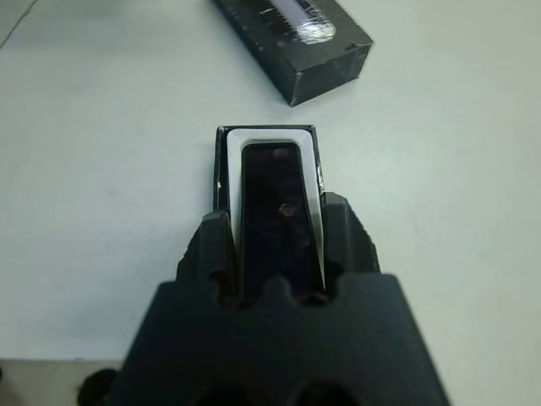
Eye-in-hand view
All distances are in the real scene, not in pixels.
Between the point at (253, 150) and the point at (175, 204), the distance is 5 centimeters.
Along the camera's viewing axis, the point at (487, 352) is 12 centimeters out.
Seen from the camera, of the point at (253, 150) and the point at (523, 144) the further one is the point at (523, 144).
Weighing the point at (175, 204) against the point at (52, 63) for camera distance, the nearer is the point at (175, 204).
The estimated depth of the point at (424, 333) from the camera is 13 centimeters.
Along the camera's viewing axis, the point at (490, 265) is 14 centimeters out.
